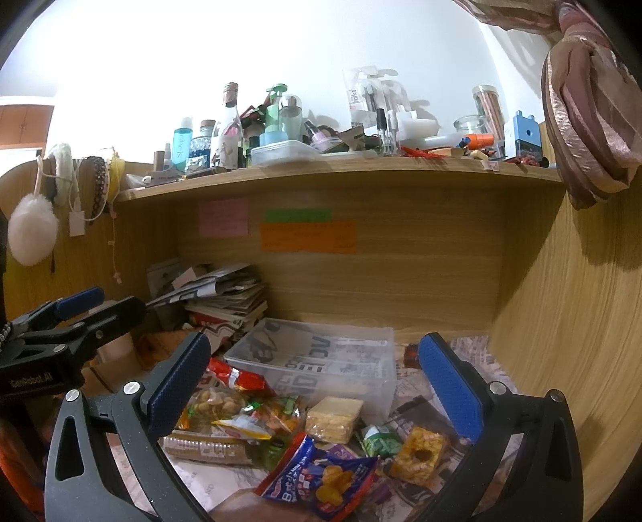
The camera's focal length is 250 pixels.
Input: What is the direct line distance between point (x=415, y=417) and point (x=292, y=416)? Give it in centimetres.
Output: 17.7 centimetres or so.
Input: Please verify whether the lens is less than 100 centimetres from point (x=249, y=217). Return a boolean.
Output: true
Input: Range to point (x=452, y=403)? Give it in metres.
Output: About 0.070 metres from the camera.
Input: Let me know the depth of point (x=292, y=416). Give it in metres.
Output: The camera is 0.278 metres from point (x=292, y=416).
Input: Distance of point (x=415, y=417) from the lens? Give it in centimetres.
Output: The depth is 29.0 centimetres.
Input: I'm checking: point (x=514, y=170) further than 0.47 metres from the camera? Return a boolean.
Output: false
